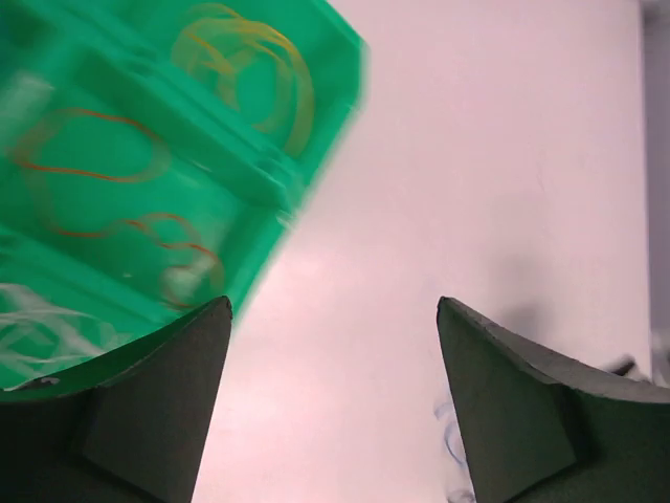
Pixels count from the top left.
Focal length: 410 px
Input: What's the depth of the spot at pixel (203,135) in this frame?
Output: 9.8 inches
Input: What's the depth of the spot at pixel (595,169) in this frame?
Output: 23.7 inches
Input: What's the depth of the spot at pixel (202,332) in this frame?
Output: 4.7 inches
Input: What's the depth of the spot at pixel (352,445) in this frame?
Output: 15.6 inches
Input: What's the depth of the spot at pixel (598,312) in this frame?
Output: 24.2 inches
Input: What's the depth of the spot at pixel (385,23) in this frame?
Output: 15.8 inches
